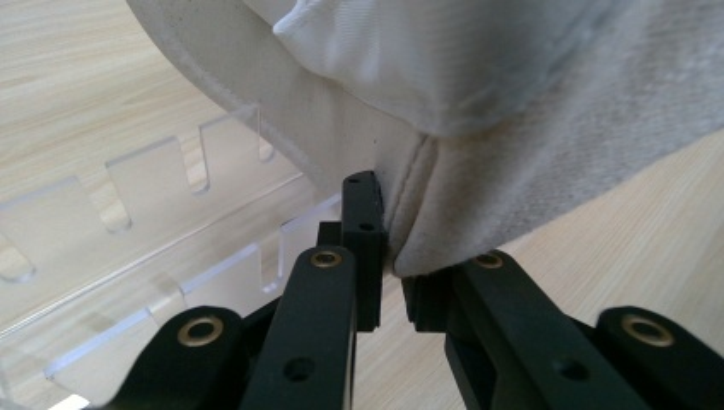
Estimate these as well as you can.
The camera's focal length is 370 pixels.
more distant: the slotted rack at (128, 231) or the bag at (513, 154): The slotted rack
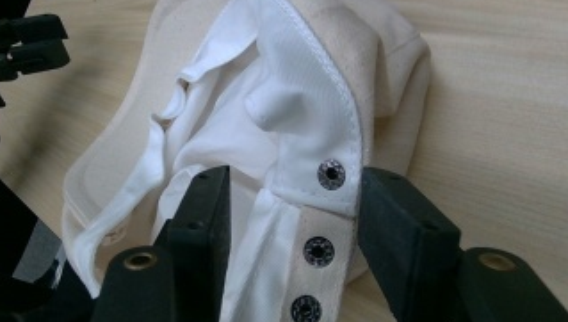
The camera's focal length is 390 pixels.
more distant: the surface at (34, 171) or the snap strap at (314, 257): The surface at (34, 171)
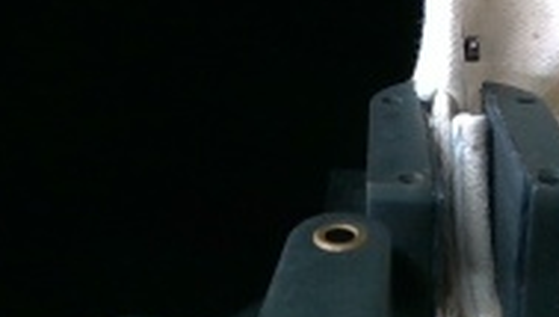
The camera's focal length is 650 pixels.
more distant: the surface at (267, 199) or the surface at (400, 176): The surface at (267, 199)
